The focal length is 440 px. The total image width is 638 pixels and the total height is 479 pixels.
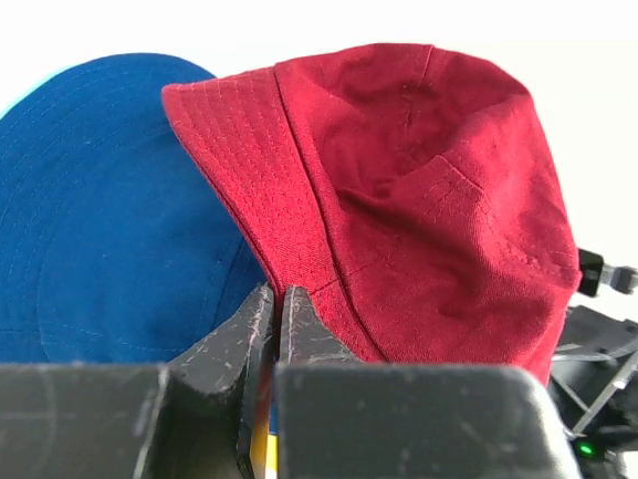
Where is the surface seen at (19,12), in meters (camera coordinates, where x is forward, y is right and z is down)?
(0.296, -0.211, -0.160)

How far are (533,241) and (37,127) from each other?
0.24 m

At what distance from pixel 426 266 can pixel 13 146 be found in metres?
0.20

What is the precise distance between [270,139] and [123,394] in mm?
155

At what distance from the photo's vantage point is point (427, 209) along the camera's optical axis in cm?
18.7

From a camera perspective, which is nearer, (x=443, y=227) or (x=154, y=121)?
(x=443, y=227)

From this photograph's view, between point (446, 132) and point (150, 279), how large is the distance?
155mm

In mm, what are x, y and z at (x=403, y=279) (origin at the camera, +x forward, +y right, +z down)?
(185, 35, 17)

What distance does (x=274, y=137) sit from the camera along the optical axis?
0.590ft

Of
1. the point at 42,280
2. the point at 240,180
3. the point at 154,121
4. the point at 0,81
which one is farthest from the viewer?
the point at 0,81

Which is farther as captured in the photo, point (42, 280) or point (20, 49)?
point (20, 49)

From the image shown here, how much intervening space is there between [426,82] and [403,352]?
0.433 feet

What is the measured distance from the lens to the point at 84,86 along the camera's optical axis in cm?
22.3

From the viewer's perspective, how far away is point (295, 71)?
0.653 feet

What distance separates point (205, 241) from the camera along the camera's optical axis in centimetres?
18.8

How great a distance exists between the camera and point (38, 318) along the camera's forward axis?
185 millimetres

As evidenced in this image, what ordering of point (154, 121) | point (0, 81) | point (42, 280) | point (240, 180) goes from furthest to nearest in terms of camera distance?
point (0, 81) → point (154, 121) → point (42, 280) → point (240, 180)

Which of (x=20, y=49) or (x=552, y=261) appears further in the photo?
(x=20, y=49)

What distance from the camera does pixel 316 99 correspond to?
0.20 metres

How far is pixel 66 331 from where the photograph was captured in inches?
7.19

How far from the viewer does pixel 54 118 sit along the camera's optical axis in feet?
0.69

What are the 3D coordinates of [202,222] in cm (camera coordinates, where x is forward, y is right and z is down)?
(19.3, -5.2, -0.7)

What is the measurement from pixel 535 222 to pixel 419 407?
18.5 cm
